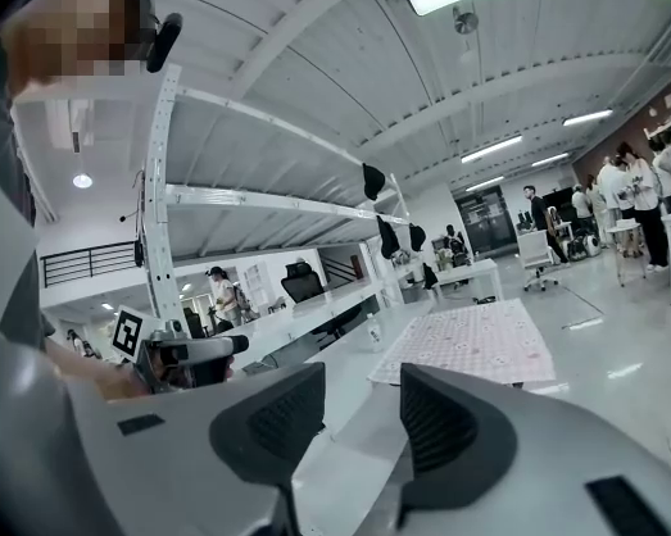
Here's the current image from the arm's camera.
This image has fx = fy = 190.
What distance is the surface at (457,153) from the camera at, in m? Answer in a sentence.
From the viewpoint of this photo, the surface at (457,153) is 3.22 meters away.
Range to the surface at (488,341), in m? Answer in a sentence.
The image puts the surface at (488,341) at a depth of 0.65 meters.
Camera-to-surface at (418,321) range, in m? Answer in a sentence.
The surface at (418,321) sits 1.22 meters from the camera.
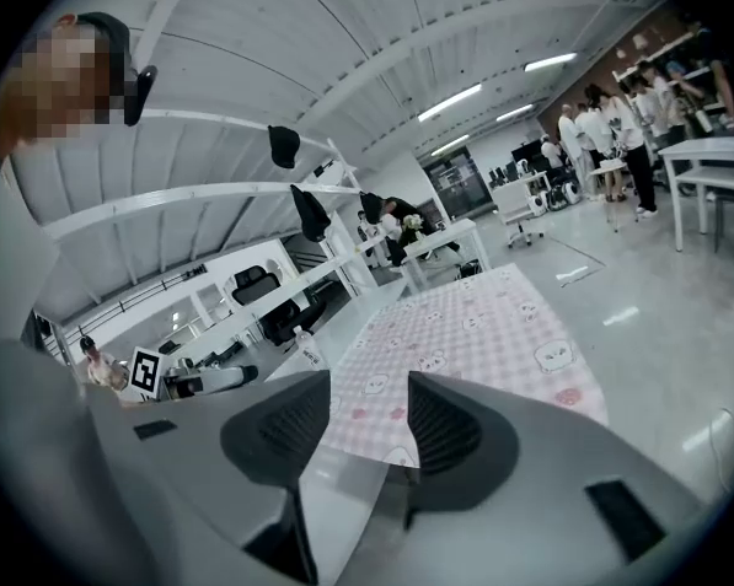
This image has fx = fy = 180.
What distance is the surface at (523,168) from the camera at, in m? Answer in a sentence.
From the viewpoint of this photo, the surface at (523,168) is 3.00 meters away.
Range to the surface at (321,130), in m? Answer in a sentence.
The image puts the surface at (321,130) at a depth of 2.17 meters.
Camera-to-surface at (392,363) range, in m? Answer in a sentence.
The surface at (392,363) sits 0.57 meters from the camera.
